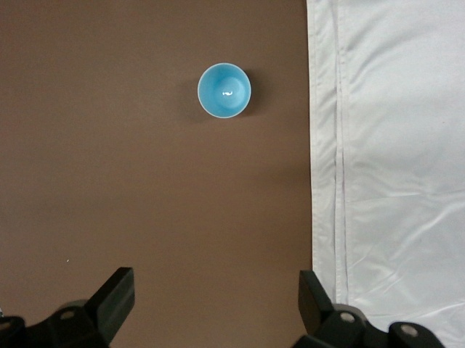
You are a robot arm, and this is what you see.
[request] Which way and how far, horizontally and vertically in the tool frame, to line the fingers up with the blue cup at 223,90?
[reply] 0.4 inches to the left and 7.1 inches up
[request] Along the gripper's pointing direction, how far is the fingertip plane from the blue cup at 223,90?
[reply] 12.9 inches
